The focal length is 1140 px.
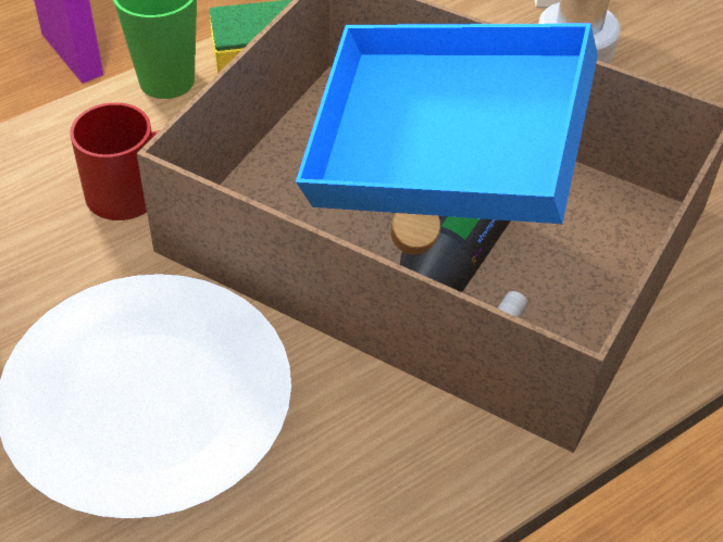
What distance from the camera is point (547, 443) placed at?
0.888 m

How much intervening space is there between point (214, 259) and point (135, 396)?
13.8cm

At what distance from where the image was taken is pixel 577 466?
2.873 feet

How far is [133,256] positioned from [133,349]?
0.105 meters

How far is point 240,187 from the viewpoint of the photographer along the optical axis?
1056 millimetres

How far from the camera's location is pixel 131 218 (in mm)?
1031

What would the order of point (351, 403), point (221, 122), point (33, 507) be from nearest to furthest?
point (33, 507) < point (351, 403) < point (221, 122)

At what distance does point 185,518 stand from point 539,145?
1.292 feet

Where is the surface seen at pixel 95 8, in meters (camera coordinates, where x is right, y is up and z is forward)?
(-0.600, 0.593, 2.549)

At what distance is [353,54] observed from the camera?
0.985 metres

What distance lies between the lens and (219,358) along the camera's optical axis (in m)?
0.926

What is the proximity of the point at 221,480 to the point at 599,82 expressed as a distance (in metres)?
0.480

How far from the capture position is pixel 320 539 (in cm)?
83.0

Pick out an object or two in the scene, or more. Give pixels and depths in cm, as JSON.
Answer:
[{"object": "mug", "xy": [111, 173], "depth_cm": 98.4}, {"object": "cup", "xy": [160, 42], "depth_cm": 107.5}]

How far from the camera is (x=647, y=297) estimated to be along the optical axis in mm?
900

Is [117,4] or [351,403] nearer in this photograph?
[351,403]

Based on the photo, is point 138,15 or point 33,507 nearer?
point 33,507

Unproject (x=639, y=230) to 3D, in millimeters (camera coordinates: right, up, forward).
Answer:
(248, 36, 1032)
